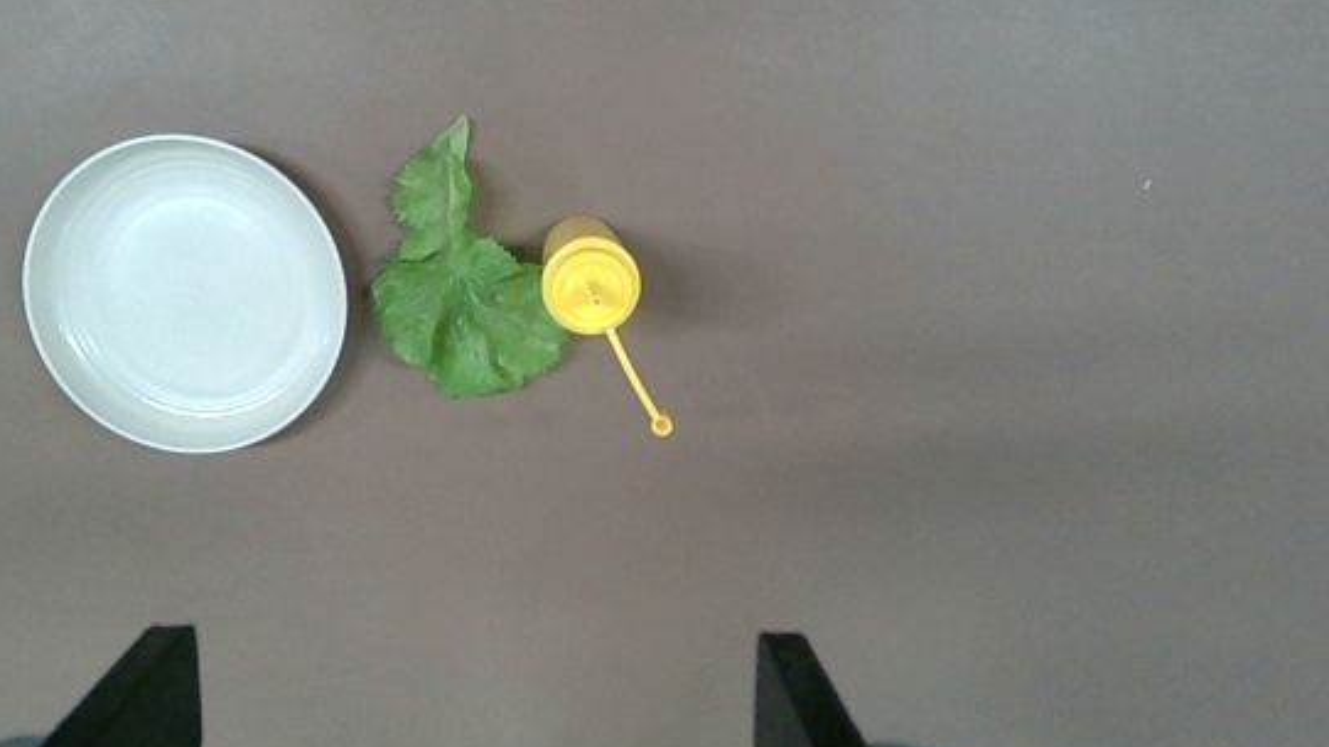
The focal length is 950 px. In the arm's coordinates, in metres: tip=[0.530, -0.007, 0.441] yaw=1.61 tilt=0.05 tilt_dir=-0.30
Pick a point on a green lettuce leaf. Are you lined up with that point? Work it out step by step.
Green lettuce leaf: pixel (465, 291)
Spot straight below the gripper: (534, 297)
Offset right in the image ≈ -0.043 m
Offset up in the image ≈ 0.002 m
Image right, in the arm's axes = (cos(yaw), sin(yaw)) = (cos(1.61), sin(1.61)) = (-0.039, 0.999)
Image up, in the arm's axes = (-sin(yaw), cos(yaw)) = (-0.999, -0.039)
Move = offset right · image right + offset up · image up = -0.043 · (-0.039, 0.999) + 0.002 · (-0.999, -0.039) = (0.000, -0.043) m
Target = tip + move = (0.530, -0.007) + (0.000, -0.043) = (0.530, -0.050) m
Length of the move = √(0.000² + (-0.043)²) = 0.043 m
Lined up (within 0.02 m)? 0.043 ≥ 0.02, so no
